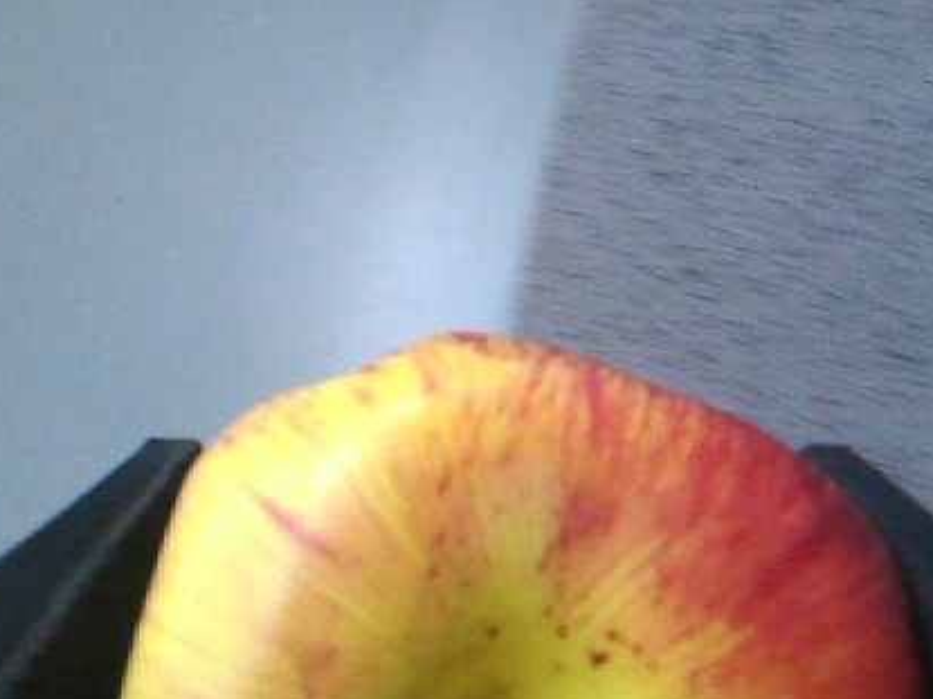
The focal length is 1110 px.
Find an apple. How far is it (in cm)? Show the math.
Position in the image: (520, 616)
Edge pixels: (154, 577), (898, 577)
Size in the image = 898 - 154 = 744 px
Real size ~ 6.1 cm
Distance = focal length * real size / size in the image = 1110 * 6.1 / 744 = 9.1 cm
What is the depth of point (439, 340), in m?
0.100
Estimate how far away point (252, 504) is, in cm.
8.8
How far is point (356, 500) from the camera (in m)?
0.086
